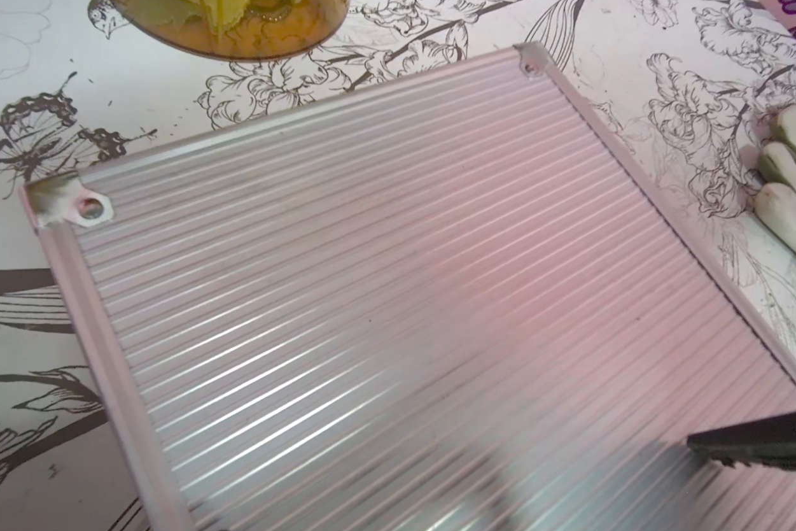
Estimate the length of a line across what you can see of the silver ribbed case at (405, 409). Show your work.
True span ~ 20.5 cm
Edges: (147, 510), (731, 284)
Span in pixels = sqrt((731 - 147)**2 + (510 - 284)**2) = 626 px
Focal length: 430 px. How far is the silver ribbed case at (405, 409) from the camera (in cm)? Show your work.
Depth = focal length * true span / span in pixels = 430 * 20.5 / 626 = 14.1 cm
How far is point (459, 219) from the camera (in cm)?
15.0
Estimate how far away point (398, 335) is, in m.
0.127
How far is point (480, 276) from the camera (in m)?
0.143
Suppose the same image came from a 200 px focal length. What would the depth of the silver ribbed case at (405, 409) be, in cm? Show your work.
Depth = focal length * true span / span in pixels = 200 * 20.5 / 626 = 6.5 cm
